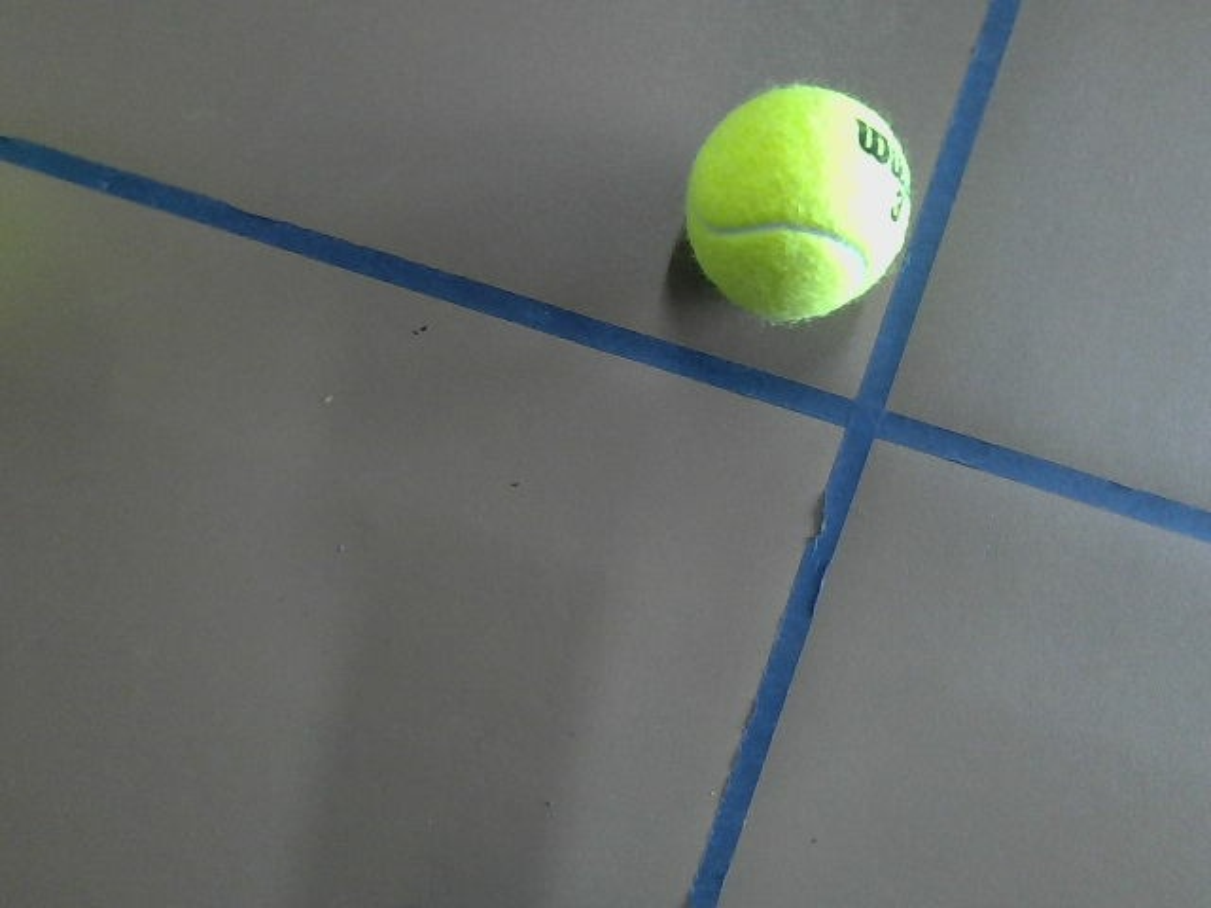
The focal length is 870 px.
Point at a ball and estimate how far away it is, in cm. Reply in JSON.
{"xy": [801, 188], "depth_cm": 24.4}
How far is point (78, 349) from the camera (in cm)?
32.5
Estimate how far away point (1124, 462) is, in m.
0.30
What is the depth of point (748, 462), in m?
0.31
